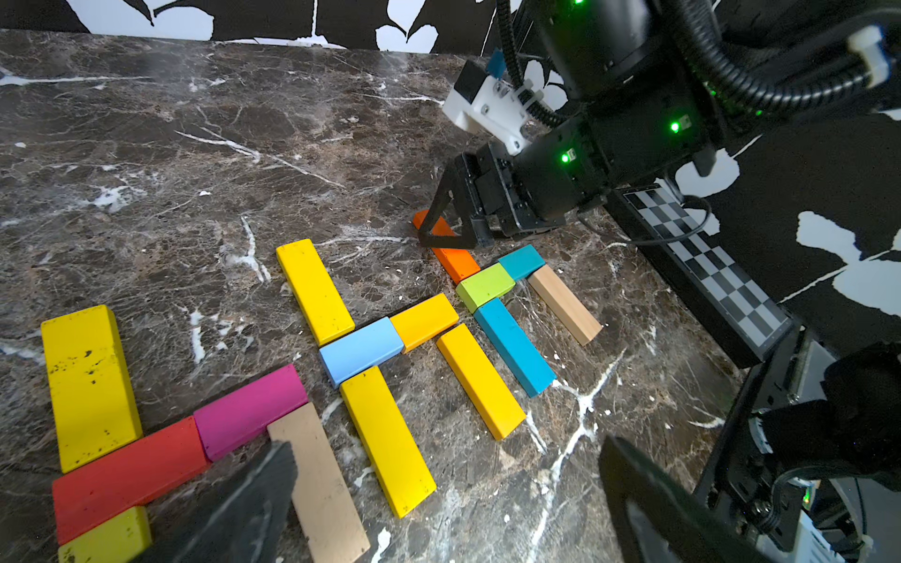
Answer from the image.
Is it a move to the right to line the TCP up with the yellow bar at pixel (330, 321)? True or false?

False

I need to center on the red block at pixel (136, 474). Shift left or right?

left

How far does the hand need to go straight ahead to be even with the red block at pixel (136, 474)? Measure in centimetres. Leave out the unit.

4.4

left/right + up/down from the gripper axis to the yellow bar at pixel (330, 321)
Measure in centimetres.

left: 9.0; down: 5.8

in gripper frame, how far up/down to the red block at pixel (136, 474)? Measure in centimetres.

down: 8.0

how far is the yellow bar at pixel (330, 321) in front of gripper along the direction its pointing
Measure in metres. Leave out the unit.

0.146

